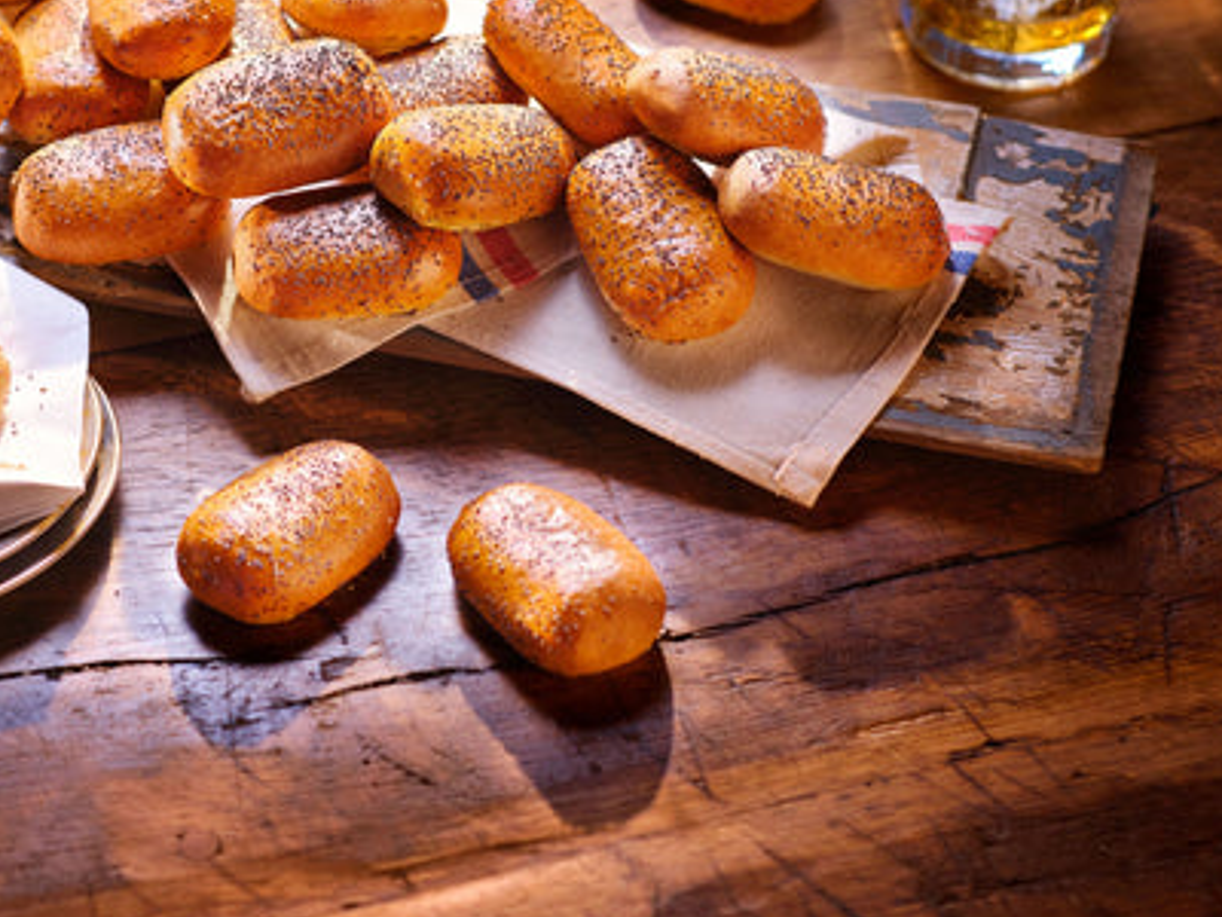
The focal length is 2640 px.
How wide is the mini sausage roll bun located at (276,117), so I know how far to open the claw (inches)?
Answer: Approximately 1.6 in
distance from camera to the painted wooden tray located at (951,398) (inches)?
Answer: Approximately 30.1 in
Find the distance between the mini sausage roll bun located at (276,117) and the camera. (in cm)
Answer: Approximately 78.3 cm
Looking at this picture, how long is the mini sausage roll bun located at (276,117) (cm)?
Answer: Approximately 6.8 cm
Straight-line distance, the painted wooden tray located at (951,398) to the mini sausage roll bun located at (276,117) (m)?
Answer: Approximately 0.214 m
